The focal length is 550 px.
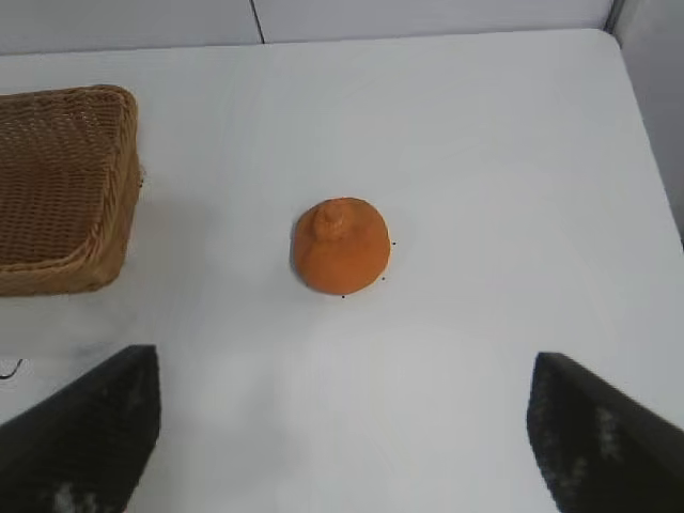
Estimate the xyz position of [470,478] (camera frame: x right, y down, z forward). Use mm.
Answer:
(87, 163, 384)

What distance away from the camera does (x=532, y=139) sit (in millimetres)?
493

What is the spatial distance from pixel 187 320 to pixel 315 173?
0.553ft

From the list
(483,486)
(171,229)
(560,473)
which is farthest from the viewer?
(171,229)

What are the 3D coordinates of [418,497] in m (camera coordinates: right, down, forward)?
(0.050, 0.175, 0.382)

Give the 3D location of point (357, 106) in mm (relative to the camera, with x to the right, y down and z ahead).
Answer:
(11, -132, 523)

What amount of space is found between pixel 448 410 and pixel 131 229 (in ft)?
1.00

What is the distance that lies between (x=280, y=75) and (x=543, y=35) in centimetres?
26.0

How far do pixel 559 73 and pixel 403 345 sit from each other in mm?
302

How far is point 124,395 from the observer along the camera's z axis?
0.10m

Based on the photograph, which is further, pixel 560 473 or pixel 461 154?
pixel 461 154

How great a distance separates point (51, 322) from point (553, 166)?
0.44 meters

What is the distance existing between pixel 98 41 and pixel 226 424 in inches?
16.79

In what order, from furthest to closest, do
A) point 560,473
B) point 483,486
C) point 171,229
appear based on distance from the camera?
point 171,229 > point 483,486 > point 560,473

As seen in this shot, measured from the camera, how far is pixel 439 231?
0.46m

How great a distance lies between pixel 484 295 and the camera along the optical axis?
1.435 feet

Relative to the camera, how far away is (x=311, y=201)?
0.48m

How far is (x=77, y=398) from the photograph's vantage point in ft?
0.30

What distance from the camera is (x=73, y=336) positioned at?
44.8 centimetres

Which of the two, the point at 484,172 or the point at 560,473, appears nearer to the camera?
the point at 560,473

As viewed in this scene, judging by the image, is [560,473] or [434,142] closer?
[560,473]

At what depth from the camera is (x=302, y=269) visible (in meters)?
0.45

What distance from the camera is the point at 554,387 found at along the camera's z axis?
0.360 ft
